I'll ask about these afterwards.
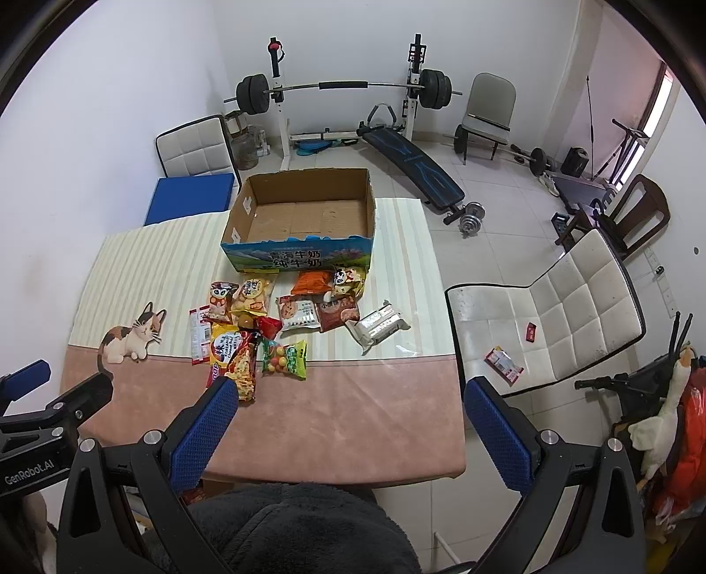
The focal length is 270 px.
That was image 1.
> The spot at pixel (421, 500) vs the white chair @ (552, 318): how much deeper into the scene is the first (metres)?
0.133 m.
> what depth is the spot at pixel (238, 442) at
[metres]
About 0.449 m from the camera.
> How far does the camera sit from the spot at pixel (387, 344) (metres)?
It's about 0.551 m away.
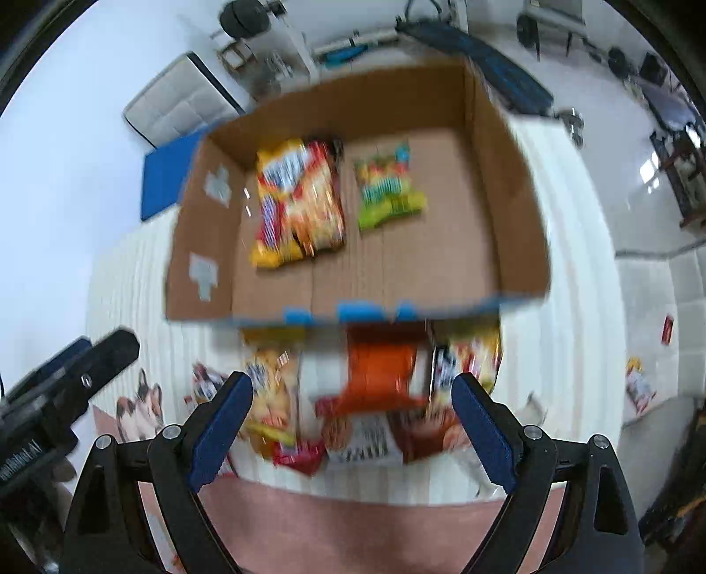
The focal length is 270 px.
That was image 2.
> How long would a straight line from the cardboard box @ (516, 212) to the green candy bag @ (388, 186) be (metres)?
Roughly 0.127 m in a straight line.
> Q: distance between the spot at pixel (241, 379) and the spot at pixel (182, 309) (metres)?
Approximately 0.199 m.
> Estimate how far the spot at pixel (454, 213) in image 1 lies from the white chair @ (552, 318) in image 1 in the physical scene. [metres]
About 1.053 m apart.
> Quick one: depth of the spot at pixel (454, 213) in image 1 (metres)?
Approximately 1.626 m.
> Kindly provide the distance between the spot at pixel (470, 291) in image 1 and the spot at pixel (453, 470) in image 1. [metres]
They're about 0.633 m apart.
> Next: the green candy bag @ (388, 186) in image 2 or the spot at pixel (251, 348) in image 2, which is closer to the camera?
That's the green candy bag @ (388, 186) in image 2.
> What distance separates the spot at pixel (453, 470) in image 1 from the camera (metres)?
It's 0.425 m away.
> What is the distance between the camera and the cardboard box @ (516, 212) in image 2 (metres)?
Depth: 0.176 m.
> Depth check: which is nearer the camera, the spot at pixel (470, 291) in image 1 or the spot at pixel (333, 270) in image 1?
Should be the spot at pixel (333, 270) in image 1.
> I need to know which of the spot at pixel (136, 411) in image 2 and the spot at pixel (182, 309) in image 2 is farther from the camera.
Probably the spot at pixel (136, 411) in image 2.
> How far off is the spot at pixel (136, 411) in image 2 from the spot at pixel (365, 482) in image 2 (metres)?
approx 0.483 m
